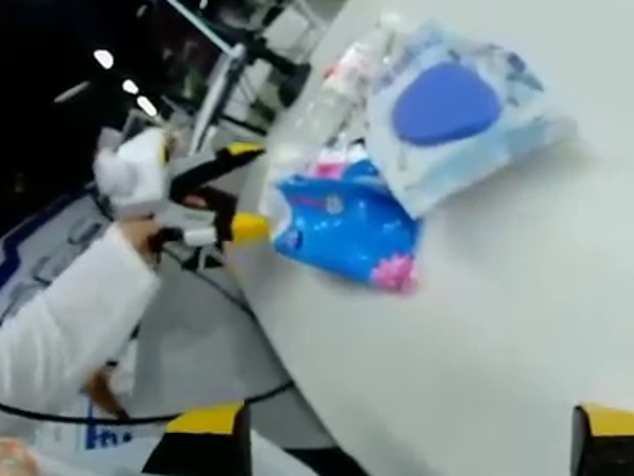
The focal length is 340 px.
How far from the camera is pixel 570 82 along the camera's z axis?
0.489 feet

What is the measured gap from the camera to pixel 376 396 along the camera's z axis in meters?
0.213

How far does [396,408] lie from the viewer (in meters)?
0.194

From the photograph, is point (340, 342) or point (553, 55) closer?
point (553, 55)

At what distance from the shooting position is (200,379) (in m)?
0.348

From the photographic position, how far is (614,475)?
0.133 ft

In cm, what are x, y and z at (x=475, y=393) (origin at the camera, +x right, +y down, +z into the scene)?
(8.0, 8.3, 15.1)

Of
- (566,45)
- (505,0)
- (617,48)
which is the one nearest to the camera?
(617,48)

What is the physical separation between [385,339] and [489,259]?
0.093m

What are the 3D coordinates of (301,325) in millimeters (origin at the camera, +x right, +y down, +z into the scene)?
(-18, 84, 326)

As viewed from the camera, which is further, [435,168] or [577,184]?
[435,168]

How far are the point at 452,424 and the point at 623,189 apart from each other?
0.511ft

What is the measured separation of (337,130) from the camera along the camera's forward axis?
39.1cm

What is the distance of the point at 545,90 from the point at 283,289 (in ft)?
1.052

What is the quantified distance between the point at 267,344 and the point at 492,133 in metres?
0.349

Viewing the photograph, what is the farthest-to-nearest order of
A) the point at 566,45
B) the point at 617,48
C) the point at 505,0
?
the point at 505,0 → the point at 566,45 → the point at 617,48

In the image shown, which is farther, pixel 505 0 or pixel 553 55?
pixel 505 0

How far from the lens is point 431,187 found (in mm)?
164

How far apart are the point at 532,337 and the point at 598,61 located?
17.5 centimetres

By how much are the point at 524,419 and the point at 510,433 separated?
0.011 m

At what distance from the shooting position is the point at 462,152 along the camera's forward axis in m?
0.175

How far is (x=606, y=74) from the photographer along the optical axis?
0.127 metres

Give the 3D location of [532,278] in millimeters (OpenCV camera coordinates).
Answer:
(107, 20, 144)
